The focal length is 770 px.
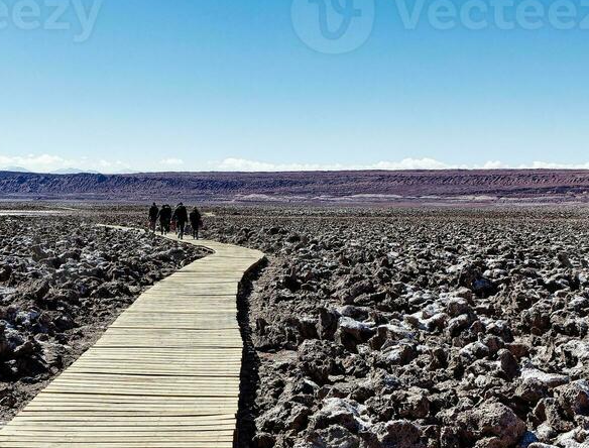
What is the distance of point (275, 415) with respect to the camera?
6.70 metres

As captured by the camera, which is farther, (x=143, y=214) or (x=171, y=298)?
(x=143, y=214)

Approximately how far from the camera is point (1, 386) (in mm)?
8068

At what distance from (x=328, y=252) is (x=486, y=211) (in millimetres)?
45377

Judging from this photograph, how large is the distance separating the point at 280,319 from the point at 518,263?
7.40 m

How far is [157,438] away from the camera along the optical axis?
20.2ft

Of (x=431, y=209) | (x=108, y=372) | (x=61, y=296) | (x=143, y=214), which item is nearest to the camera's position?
(x=108, y=372)

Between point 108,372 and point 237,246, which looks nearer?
point 108,372

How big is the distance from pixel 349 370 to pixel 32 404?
10.6ft

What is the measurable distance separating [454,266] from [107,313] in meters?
7.09

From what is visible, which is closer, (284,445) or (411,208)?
(284,445)

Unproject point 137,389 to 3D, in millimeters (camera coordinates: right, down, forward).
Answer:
(-1607, 1713, 7808)

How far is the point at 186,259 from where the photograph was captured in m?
21.3

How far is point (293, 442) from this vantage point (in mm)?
6057

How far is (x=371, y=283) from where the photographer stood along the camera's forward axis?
13.5 meters

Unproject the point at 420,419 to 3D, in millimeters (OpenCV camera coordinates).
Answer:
(1005, 1567, 6020)

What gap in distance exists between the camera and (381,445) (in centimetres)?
540

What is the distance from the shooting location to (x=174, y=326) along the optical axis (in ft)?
37.3

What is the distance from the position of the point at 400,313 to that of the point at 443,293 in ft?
5.60

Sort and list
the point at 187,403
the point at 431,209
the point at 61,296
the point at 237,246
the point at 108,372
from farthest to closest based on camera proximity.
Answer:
1. the point at 431,209
2. the point at 237,246
3. the point at 61,296
4. the point at 108,372
5. the point at 187,403

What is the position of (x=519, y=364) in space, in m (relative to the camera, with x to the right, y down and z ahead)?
(2.25, 1.41, 7.52)

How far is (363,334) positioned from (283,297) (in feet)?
15.8

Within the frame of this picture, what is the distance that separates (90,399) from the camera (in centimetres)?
744
